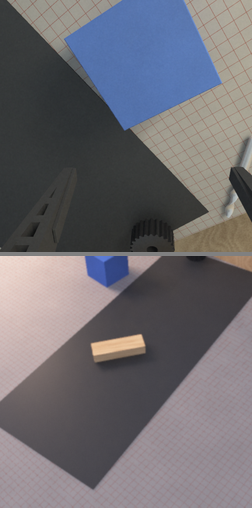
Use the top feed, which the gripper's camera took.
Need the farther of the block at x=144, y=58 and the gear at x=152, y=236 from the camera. When the block at x=144, y=58 and the gear at x=152, y=236 are compared by camera distance, the farther is the gear.
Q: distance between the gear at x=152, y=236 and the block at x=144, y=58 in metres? In the real scene, the gear at x=152, y=236 and the block at x=144, y=58 are separated by 0.170 m, point to point.
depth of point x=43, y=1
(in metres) The camera sees point x=43, y=1 at a depth of 0.179 m.
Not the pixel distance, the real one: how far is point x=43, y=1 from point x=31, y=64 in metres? The straight-line distance between point x=43, y=1 and point x=31, y=64 is 0.044 m.
